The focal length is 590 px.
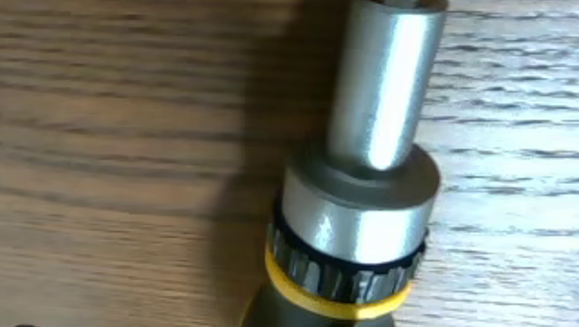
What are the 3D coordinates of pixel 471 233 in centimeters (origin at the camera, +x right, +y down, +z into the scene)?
(3.3, 1.3, 11.7)

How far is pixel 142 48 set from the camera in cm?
9.3

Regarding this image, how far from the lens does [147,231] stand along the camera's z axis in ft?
0.40

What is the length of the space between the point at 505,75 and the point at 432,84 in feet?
0.03

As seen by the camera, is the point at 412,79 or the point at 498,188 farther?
the point at 498,188

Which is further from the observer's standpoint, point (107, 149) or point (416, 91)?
point (107, 149)

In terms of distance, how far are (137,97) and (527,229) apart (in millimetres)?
74

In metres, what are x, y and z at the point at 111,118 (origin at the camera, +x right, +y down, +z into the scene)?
(-0.032, -0.008, 0.103)

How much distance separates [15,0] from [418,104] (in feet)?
0.21

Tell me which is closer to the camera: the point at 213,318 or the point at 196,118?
the point at 196,118

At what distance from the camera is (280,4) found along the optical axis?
0.09 meters

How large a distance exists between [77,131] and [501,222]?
7.9cm

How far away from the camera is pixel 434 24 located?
7.7cm

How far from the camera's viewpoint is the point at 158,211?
118 mm

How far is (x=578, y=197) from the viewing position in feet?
0.36

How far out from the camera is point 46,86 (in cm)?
9.9

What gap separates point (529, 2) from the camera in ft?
0.28

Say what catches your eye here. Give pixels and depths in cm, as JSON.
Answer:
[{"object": "screwdriver", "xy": [360, 180], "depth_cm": 8.7}]
